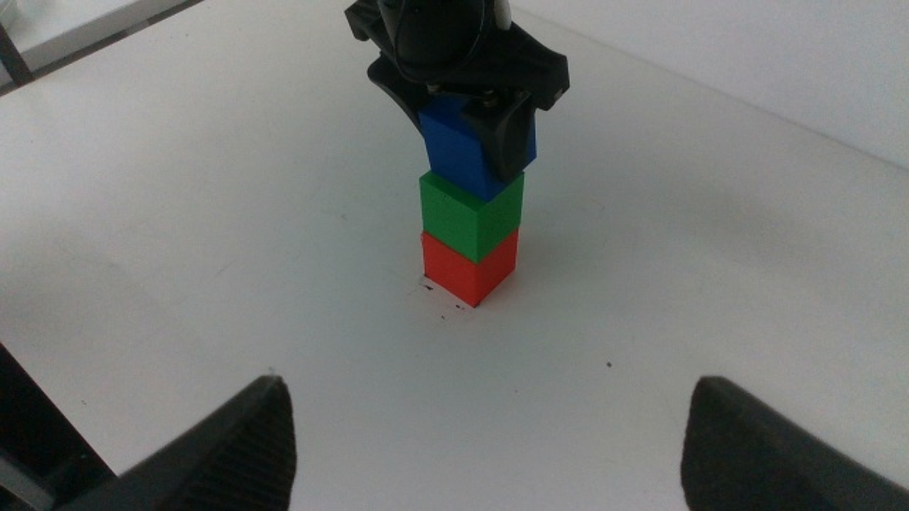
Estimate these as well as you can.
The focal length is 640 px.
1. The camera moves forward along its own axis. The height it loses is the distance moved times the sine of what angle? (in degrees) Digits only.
49
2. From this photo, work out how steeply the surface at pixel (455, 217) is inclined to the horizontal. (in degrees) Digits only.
87
